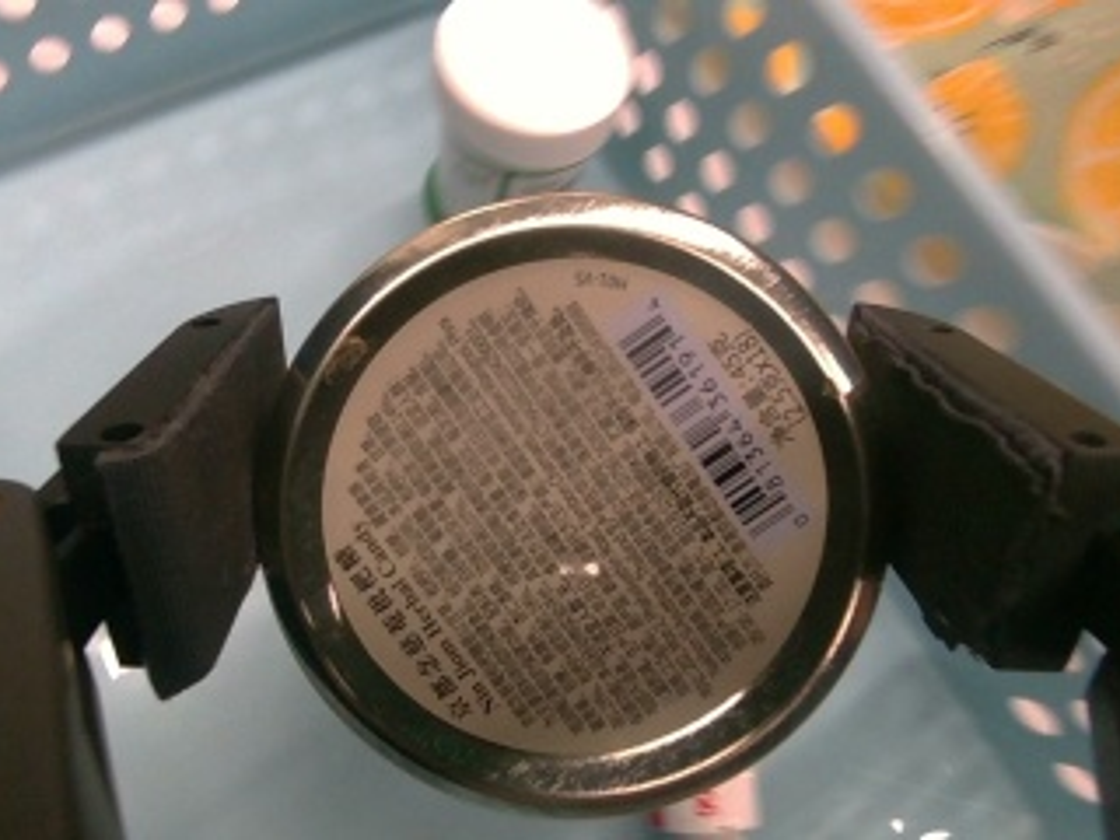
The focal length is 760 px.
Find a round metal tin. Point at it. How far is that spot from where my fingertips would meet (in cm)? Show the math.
Where the fingertips would meet: pixel (544, 387), depth ~ 10.8 cm
Round metal tin: pixel (568, 568), depth ~ 7.3 cm
Ahead = object depth - fingertip depth = 7.3 - 10.8 = -3.5 cm
Right of the fingertips ~ 0.1 cm
Down from the fingertips ~ 1.9 cm
Distance = sqrt(ahead**2 + right**2 + down**2) = sqrt((-3.5)**2 + 0.1**2 + 1.9**2) = 4.0 cm
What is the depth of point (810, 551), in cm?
7.3
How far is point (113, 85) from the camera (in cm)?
19.4
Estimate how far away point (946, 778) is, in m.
0.173
